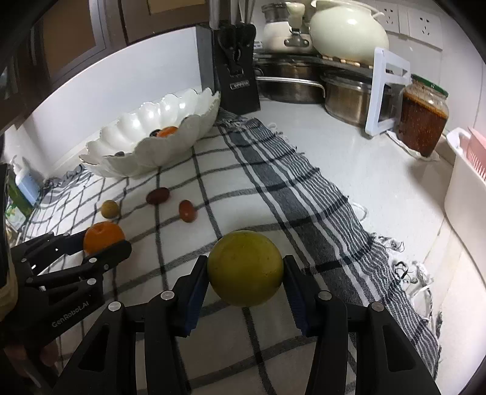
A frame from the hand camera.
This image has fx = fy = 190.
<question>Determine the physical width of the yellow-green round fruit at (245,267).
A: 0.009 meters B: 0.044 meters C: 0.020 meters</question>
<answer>B</answer>
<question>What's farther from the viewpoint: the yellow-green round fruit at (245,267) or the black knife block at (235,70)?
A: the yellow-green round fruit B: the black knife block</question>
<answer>B</answer>
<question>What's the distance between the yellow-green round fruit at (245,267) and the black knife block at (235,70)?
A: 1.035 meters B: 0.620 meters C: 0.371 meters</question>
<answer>C</answer>
